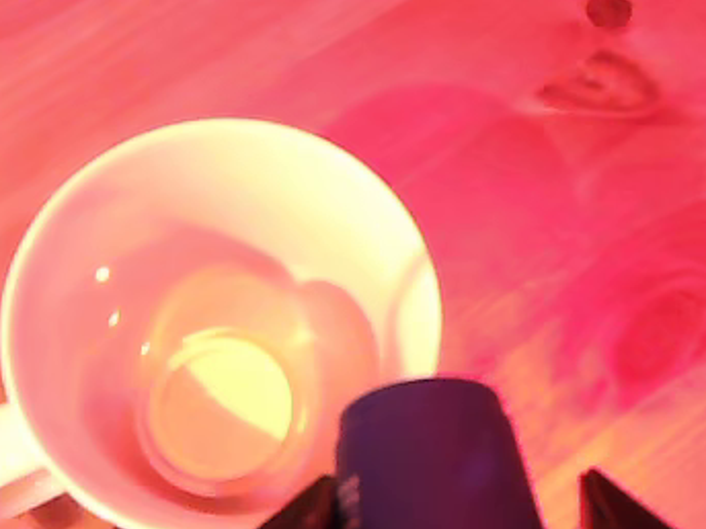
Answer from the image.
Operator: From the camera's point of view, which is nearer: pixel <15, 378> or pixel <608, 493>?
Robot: pixel <608, 493>
